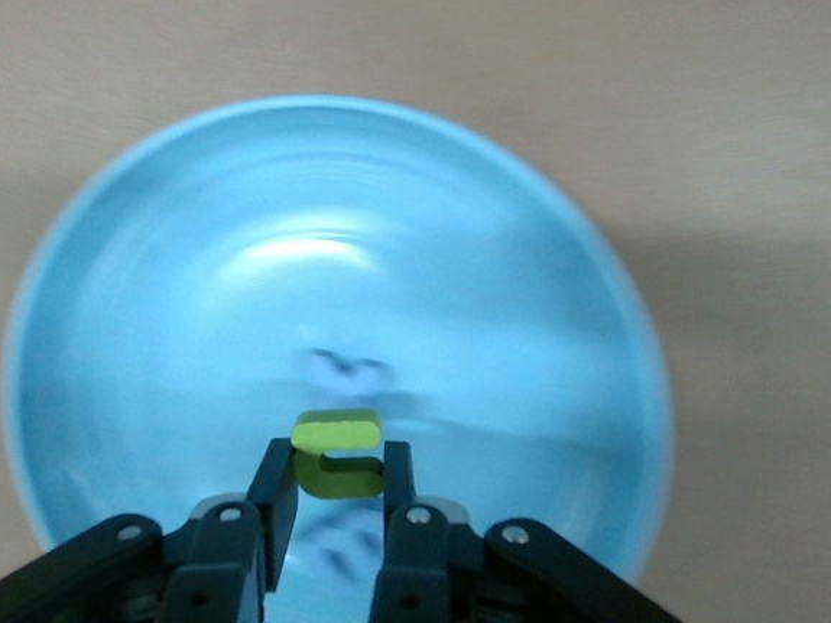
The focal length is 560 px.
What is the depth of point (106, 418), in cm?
19.5
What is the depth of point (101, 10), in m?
0.183
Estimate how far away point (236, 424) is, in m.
0.194
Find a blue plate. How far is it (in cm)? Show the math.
Location: (292, 255)
Opposite edges: (13, 311), (657, 346)
Size in pixels = √((657 - 13)² + (346 - 311)²) = 645 px
Real size ≈ 20.4 cm
Distance = focal length × real size / size in pixels = 560 × 20.4 / 645 = 17.7 cm
